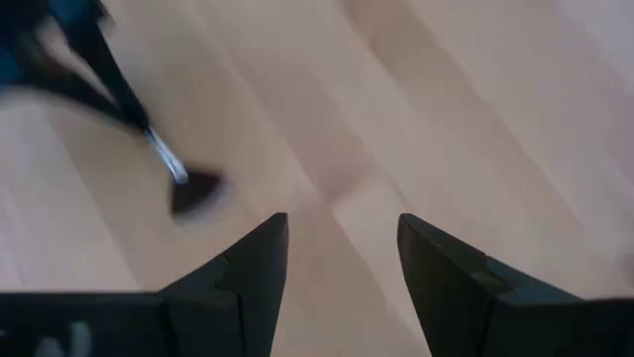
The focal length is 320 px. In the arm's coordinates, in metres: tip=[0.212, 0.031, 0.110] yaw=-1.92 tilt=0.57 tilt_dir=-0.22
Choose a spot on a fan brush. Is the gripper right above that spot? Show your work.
Fan brush: at (193, 188)
Where the gripper would land: (344, 237)
Gap right in the image ≈ -0.107 m
Gap up in the image ≈ 0.033 m
Image right, in the arm's axes = (cos(yaw), sin(yaw)) = (cos(-1.92), sin(-1.92)) = (-0.342, -0.940)
Image up, in the arm's axes = (-sin(yaw), cos(yaw)) = (0.940, -0.342)
Move = gap right * image right + gap up * image up = -0.107 * (-0.342, -0.940) + 0.033 * (0.940, -0.342) = (0.068, 0.089) m
Target = tip + move = (0.212, 0.031) + (0.068, 0.089) = (0.280, 0.120) m
Distance to move = sqrt(0.068^2 + 0.089^2) = 0.112 m
Lined up (within 0.02 m)? 0.112 >= 0.02, so no
